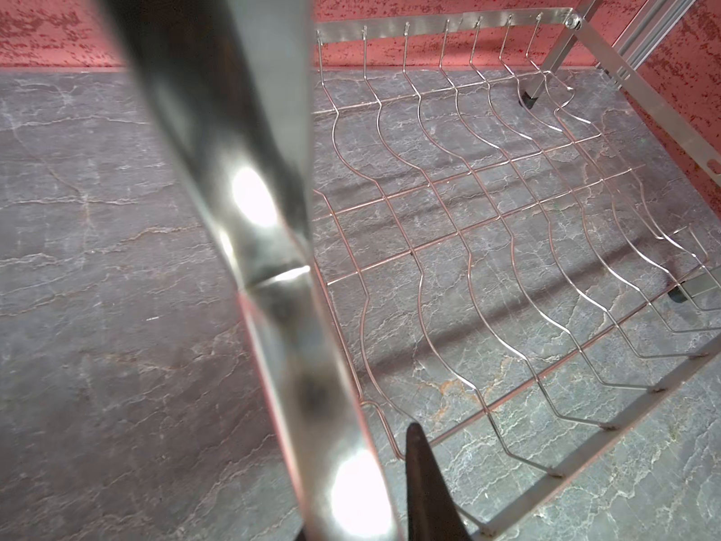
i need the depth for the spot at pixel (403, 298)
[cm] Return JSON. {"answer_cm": 21.5}
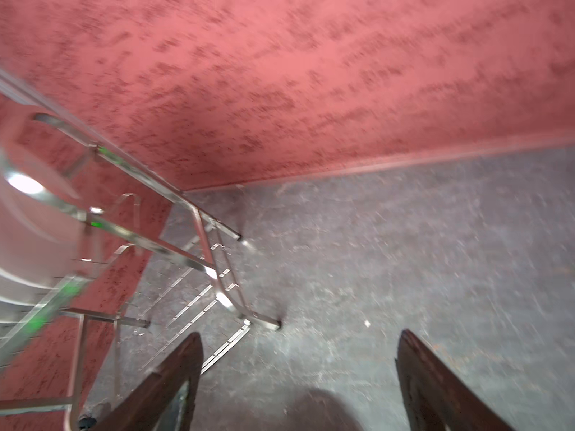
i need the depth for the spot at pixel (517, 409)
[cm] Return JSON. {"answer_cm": 27.1}
